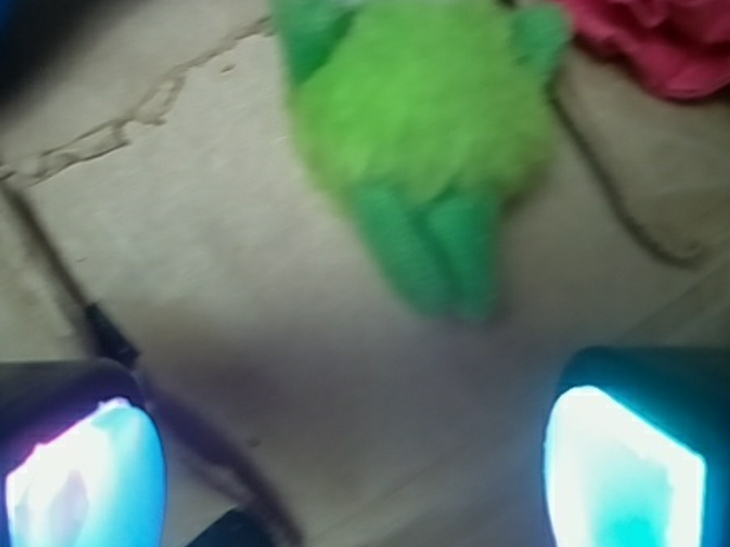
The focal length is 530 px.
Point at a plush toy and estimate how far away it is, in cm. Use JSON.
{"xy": [420, 115], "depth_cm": 7.5}
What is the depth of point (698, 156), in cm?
9.8
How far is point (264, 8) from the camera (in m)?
0.10
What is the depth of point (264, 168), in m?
0.10
